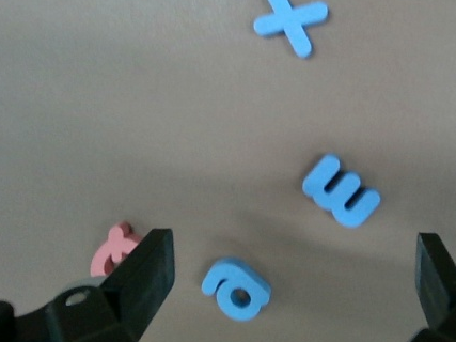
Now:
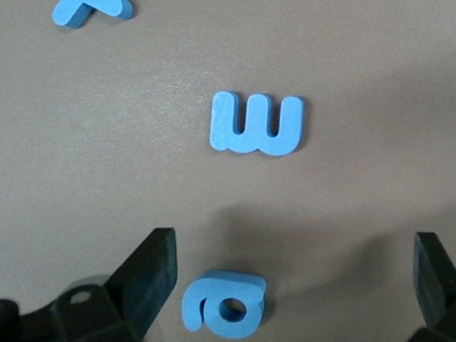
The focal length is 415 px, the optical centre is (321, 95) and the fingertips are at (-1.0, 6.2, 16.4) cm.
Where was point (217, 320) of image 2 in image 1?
[226, 299]
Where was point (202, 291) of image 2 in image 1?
[222, 272]
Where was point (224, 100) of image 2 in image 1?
[332, 165]
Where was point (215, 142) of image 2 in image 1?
[306, 187]
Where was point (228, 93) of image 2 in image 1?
[337, 160]
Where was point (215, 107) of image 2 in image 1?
[322, 165]
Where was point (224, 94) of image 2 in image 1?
[334, 161]
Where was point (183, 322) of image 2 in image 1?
[201, 288]
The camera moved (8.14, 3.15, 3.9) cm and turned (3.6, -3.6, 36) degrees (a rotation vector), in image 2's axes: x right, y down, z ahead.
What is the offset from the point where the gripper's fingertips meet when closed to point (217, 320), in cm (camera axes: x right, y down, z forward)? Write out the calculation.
Match in image 1: (226, 299)
Lens distortion: small
Corrected for the turn = (226, 299) rotated by (-3.6, 3.6, -36) degrees = (399, 340)
Parallax in x = 399 - 217 = 182 px
Pixels from centre = 399 - 321 = 78 px
Depth = (focal length * move right - pixels from centre * move ahead) / parallax = (415 * 8.14 - 78 * 3.9) / 182 = (3378.1 - 304.2) / 182 = 3073.9 / 182 = 16.9 cm
Right of the camera = (x - centre x) * depth / focal length = (217 - 321) * 16.9 / 415 = -4.2 cm
Down from the camera = (y - centre y) * depth / focal length = (320 - 95) * 16.9 / 415 = 9.2 cm
Offset = (right, down, depth) - fingertips = (-4.2, 9.2, 16.9) - (-1.0, 6.2, 16.4) = (-3.2, 3.0, 0.5) cm
Is that point where the fingertips would close? no
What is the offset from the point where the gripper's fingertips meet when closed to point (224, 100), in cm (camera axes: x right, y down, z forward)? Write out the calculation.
Match in image 1: (332, 165)
Lens distortion: small
Corrected for the turn = (332, 165) rotated by (-3.6, 3.6, -36) degrees = (405, 163)
Parallax in x = 405 - 224 = 181 px
Pixels from centre = 405 - 321 = 84 px
Depth = (focal length * move right - pixels from centre * move ahead) / parallax = (415 * 8.14 - 84 * 3.9) / 181 = (3378.1 - 327.6) / 181 = 3050.5 / 181 = 16.9 cm
Right of the camera = (x - centre x) * depth / focal length = (224 - 321) * 16.9 / 415 = -4.0 cm
Down from the camera = (y - centre y) * depth / focal length = (100 - 95) * 16.9 / 415 = 0.2 cm
Offset = (right, down, depth) - fingertips = (-4.0, 0.2, 16.9) - (-1.0, 6.2, 16.4) = (-3.0, -6.0, 0.5) cm
Is that point where the fingertips would close? no
